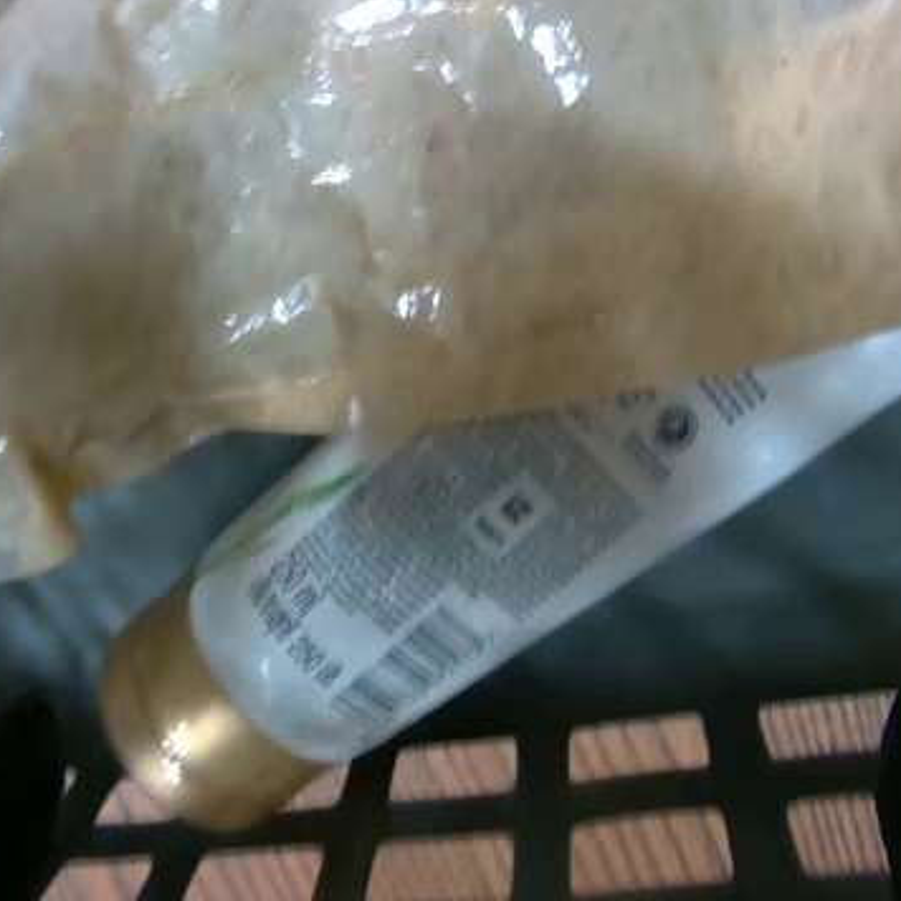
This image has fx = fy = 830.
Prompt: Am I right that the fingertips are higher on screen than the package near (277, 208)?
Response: No.

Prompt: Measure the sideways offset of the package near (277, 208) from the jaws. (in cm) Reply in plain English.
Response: The lateral move that lines the hand up with the package near (277, 208) is 2.6cm to the left.

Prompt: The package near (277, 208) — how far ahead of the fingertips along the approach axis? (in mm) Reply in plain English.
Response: The axial distance from the jaws to the package near (277, 208) is 55mm.

